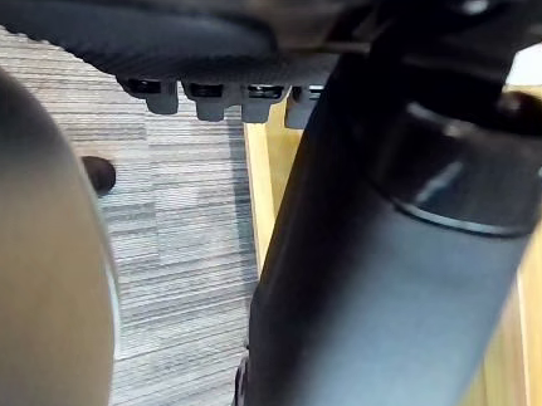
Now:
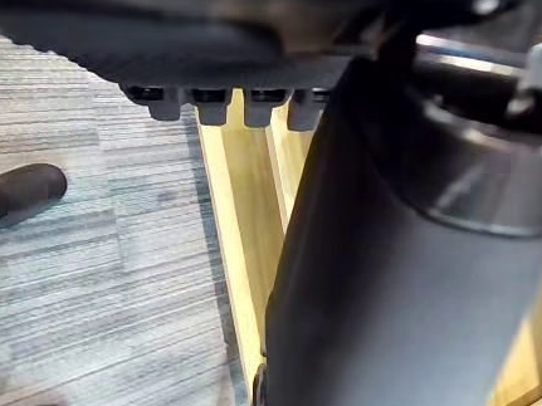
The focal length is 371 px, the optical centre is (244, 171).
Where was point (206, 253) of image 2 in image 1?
[238, 253]
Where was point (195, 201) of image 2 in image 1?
[232, 202]
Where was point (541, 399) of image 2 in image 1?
out of view
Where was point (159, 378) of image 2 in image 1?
[184, 371]
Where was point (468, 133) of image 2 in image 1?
moved
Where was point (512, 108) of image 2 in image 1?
moved
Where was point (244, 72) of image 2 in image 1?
on the gripper
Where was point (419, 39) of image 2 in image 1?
moved
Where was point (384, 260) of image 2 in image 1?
on the gripper
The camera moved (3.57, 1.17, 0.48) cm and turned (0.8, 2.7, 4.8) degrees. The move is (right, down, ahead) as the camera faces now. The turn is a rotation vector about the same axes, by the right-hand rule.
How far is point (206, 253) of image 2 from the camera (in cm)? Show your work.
Same point in image 1: (238, 253)
Lens distortion: small
Without the rotation = (238, 253) rotated by (-0.8, -2.7, -4.8) degrees = (228, 260)
Shift in x = 228 - 206 = 22 px
Pixels from centre = 228 - 244 = -16 px
Depth = (focal length · move right - pixels from centre · move ahead) / shift = (371 · 3.57 - (-16) · 0.48) / 22 = (1324.47 - (-7.68)) / 22 = 1332.15 / 22 = 60.6 cm
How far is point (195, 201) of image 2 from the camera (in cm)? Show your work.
Same point in image 1: (232, 202)
Lens distortion: small
Without the rotation = (232, 202) rotated by (-0.8, -2.7, -4.8) degrees = (217, 209)
Shift in x = 217 - 195 = 22 px
Pixels from centre = 217 - 244 = -27 px
Depth = (focal length · move right - pixels from centre · move ahead) / shift = (371 · 3.57 - (-27) · 0.48) / 22 = (1324.47 - (-12.96)) / 22 = 1337.43 / 22 = 60.8 cm
